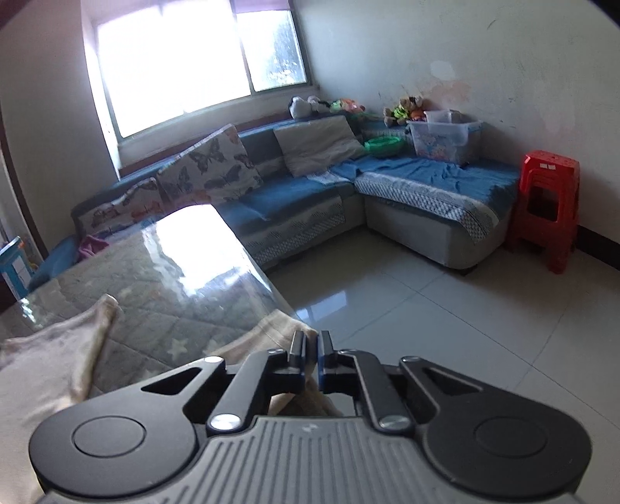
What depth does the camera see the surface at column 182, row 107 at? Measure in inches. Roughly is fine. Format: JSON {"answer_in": 89}
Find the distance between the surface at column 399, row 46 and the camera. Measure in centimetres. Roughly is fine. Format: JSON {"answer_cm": 157}
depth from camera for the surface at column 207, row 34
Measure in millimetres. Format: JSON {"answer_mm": 1983}
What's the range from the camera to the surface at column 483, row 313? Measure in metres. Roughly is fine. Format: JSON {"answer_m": 1.03}
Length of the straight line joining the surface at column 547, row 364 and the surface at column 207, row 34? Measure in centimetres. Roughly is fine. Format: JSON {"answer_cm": 348}
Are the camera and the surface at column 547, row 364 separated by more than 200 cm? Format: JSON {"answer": false}
